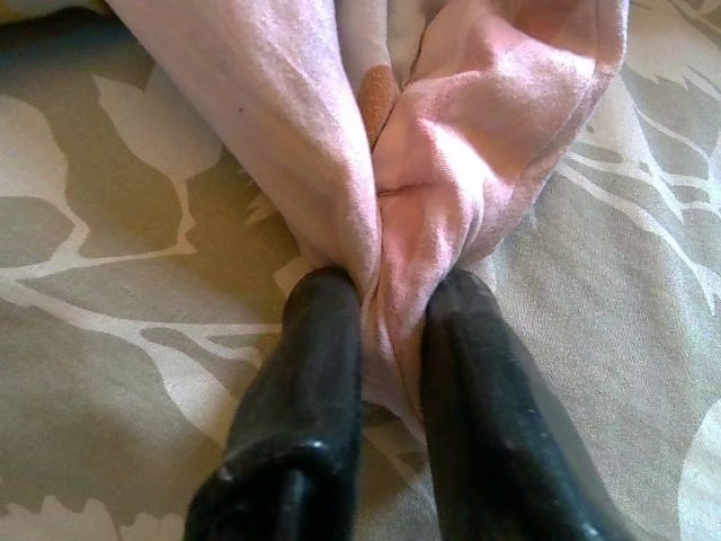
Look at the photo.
Along the camera's viewing axis, the point at 228,133 is 9.6cm out.
The estimated depth of the pink quilt seen at 427,193 from the camera is 9.0cm.
A straight line from the point at 221,99 to the pink quilt seen at 427,193 would be 4.6cm long.
The floral sheet seen at 113,282 and the point at 695,95 differ in depth, and the closer of them is the floral sheet seen at 113,282.
In camera coordinates, the point at 247,265 has a depth of 9.3cm.
The scene depth at the point at 221,99 is 9.1cm.
The distance between the lens and the point at 590,414 is 9.5cm.
The distance between the lens and the point at 246,134 is 9.2cm.
